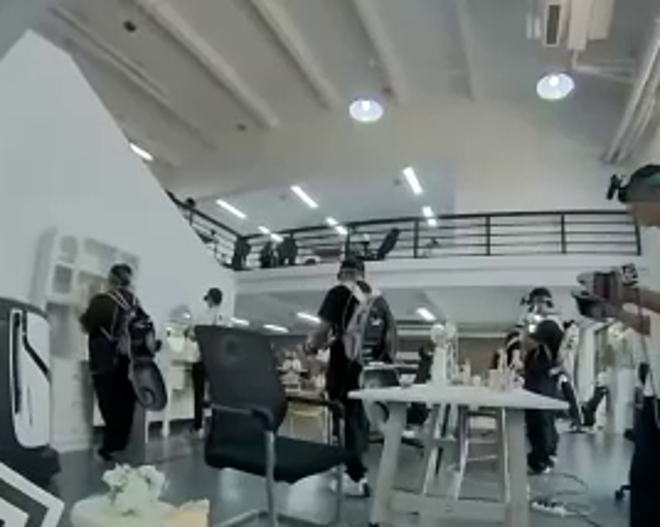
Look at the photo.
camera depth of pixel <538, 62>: 16 ft
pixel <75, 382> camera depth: 9 ft
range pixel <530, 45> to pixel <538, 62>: 1 ft
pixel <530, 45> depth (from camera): 15 ft
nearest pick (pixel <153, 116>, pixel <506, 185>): pixel <506, 185>
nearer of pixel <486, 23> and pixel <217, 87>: pixel <486, 23>
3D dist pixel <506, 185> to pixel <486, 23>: 8 ft
